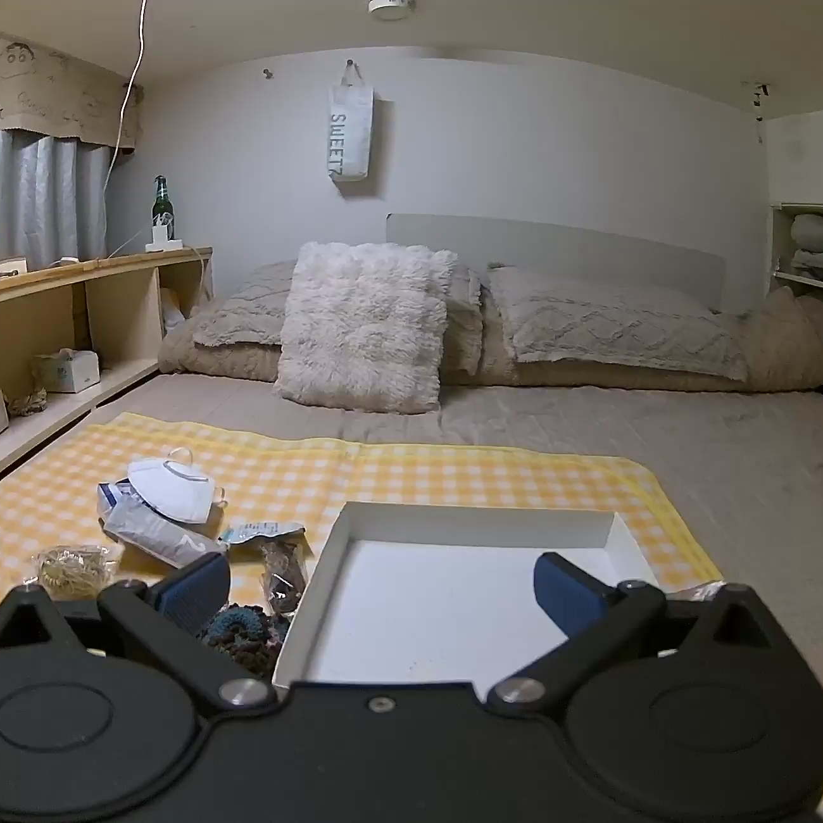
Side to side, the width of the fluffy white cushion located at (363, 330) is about 34.3cm.
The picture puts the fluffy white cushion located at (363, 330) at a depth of 92.3cm.
